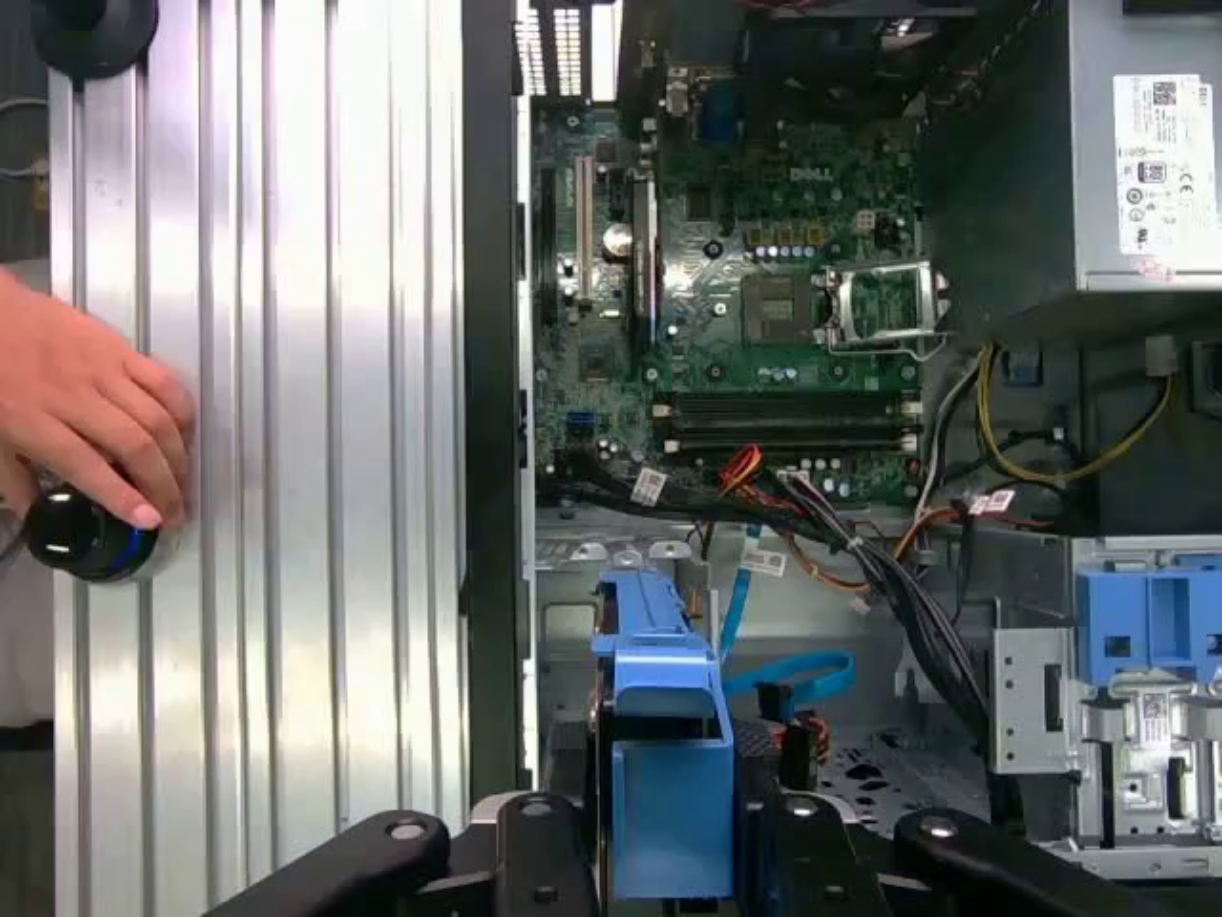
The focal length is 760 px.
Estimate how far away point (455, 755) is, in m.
0.47
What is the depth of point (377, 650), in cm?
46.9
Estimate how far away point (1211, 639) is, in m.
0.31
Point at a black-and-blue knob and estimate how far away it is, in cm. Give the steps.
Position in the image: (88, 533)
Edge pixels: (71, 574), (103, 509)
Size in pixels = sqrt((103 - 71)**2 + (574 - 509)**2) = 72 px
Real size ~ 4.1 cm
Depth = focal length * real size / size in pixels = 760 * 4.1 / 72 = 43.3 cm
